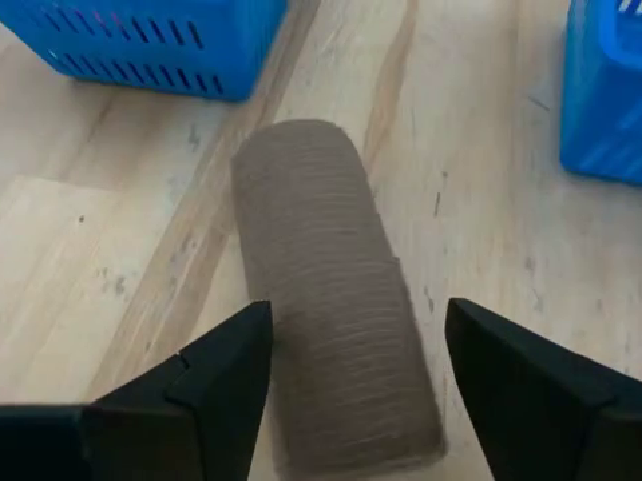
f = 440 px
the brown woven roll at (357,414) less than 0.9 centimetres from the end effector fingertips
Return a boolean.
False
